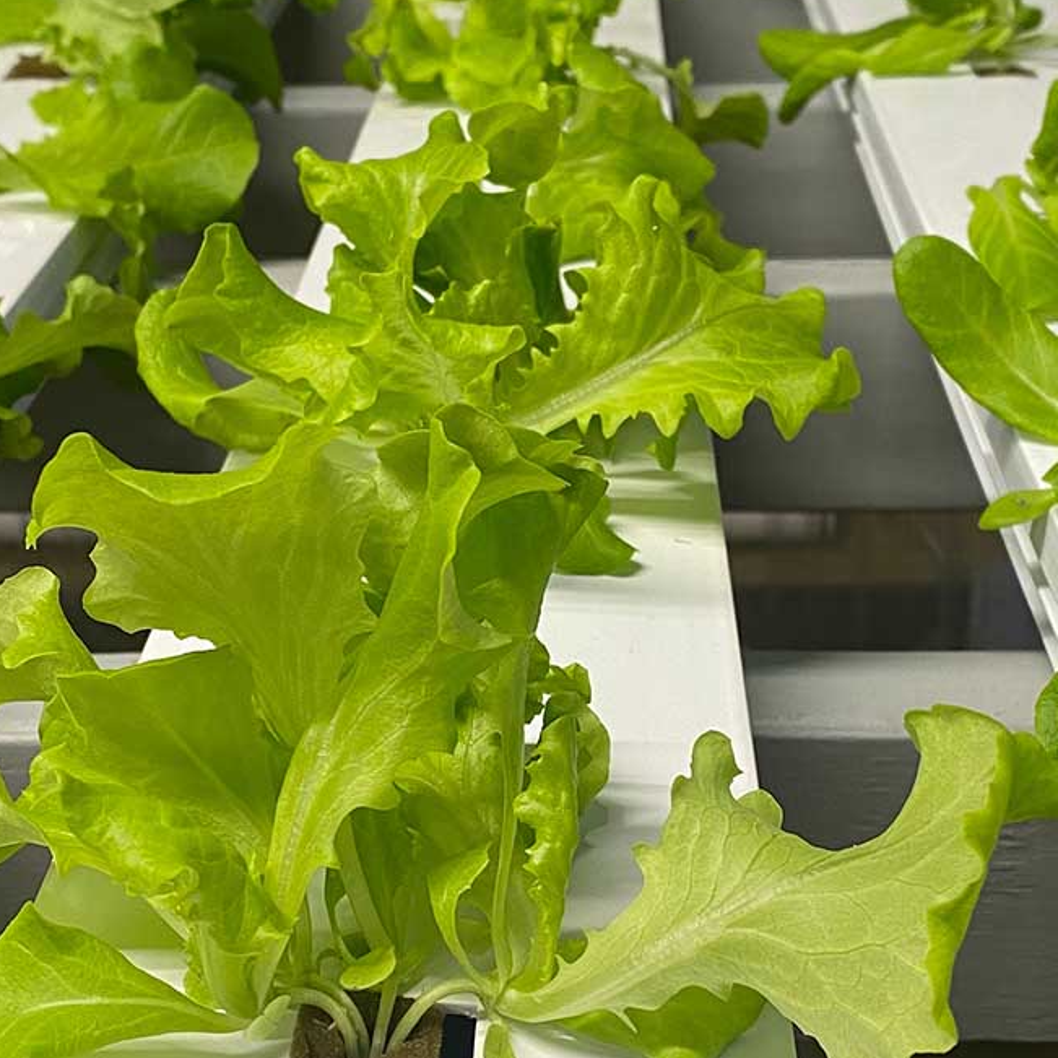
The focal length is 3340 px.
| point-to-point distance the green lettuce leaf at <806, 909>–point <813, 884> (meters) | 0.004 |
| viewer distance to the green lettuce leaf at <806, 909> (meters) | 0.505 |
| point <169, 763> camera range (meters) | 0.527 |
